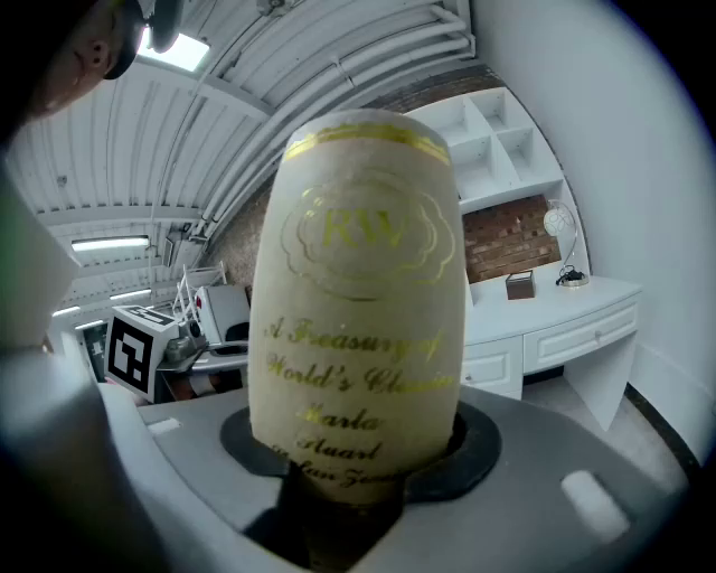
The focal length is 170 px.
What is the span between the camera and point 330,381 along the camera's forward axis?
0.150ft

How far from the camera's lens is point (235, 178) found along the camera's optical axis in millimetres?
1486

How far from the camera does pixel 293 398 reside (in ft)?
0.152

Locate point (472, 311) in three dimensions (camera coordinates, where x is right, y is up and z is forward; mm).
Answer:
(532, -111, 689)

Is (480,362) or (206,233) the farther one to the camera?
(206,233)

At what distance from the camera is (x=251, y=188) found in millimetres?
1812

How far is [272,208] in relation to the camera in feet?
0.201

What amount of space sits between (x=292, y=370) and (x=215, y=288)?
92.82 inches

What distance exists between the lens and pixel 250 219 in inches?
74.62

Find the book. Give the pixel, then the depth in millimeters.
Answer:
[358, 302], 49 millimeters

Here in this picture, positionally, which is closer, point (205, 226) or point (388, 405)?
point (388, 405)

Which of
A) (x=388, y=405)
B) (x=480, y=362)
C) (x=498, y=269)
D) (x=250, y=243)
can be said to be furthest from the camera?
(x=250, y=243)

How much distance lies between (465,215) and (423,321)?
4.028ft

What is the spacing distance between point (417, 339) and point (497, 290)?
1.076m

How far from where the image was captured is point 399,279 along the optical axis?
5.1 cm

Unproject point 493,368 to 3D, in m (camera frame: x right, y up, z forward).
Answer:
(0.456, -0.271, 0.442)

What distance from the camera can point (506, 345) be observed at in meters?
0.418

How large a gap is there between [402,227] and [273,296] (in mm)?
48
